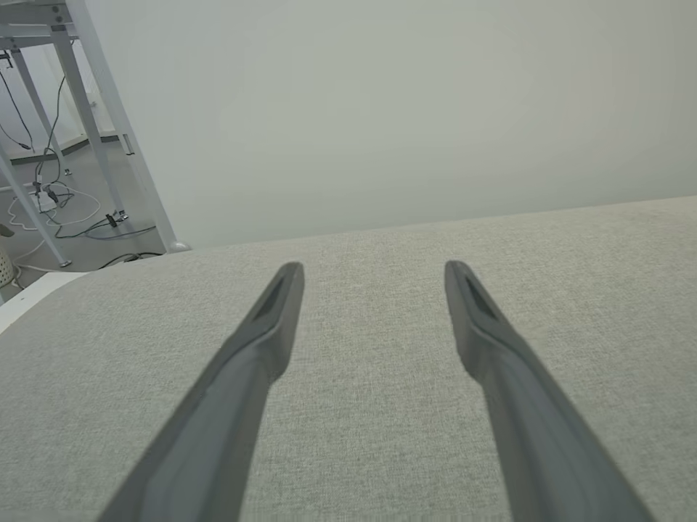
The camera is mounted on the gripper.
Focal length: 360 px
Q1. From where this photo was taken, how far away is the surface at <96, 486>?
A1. 20.3 cm.

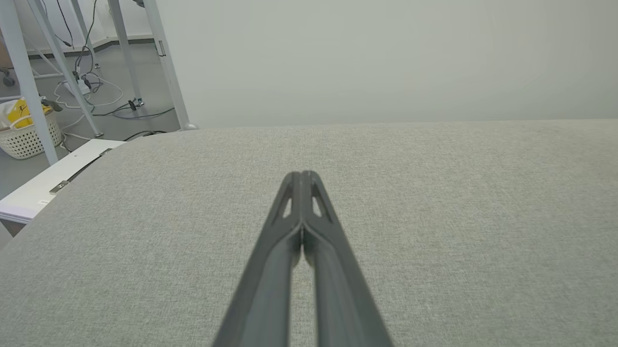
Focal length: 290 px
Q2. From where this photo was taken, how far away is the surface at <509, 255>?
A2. 25.5 cm.

